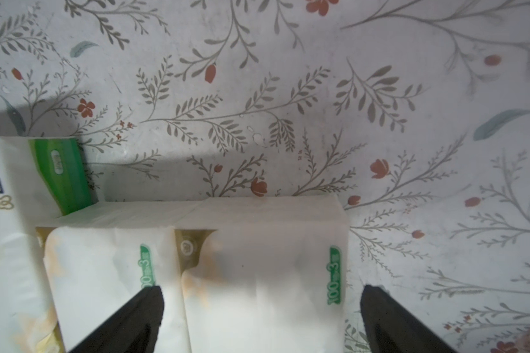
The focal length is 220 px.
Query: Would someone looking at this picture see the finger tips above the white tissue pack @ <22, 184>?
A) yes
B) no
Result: B
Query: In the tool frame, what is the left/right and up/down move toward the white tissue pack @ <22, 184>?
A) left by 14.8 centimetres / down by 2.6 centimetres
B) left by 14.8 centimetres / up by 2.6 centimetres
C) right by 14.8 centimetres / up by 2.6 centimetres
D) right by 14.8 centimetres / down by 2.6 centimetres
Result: B
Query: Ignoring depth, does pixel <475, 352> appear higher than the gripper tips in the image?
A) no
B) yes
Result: A
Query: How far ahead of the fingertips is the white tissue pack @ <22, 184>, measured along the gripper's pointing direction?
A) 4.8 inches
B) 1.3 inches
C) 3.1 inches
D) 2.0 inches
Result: D
